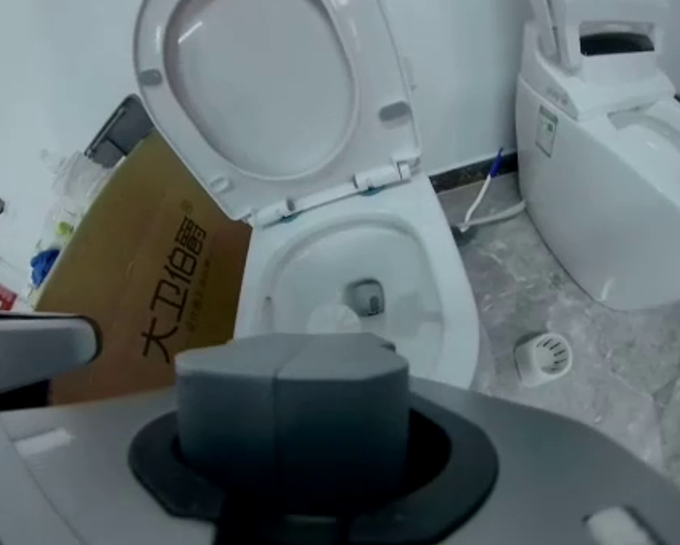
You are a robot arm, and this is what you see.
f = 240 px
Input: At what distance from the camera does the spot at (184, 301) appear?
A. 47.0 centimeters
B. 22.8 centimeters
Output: A.
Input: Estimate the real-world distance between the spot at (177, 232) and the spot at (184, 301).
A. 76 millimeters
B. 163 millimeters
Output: B.
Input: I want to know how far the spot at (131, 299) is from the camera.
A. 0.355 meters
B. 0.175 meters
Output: A.
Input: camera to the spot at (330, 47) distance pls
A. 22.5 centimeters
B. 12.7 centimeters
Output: A.
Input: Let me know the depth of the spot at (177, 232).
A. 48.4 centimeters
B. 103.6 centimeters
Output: A.
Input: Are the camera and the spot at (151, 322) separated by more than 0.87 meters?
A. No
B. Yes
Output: A.
